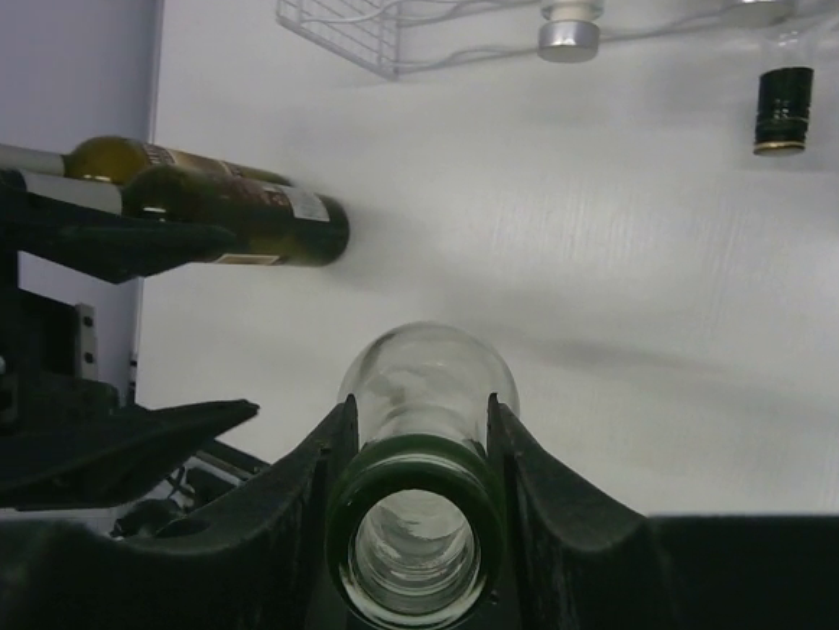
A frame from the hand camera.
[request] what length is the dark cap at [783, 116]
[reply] 4.9 centimetres
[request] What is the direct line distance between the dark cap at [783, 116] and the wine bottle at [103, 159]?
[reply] 47.8 centimetres
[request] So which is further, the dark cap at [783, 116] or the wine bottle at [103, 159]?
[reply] the wine bottle
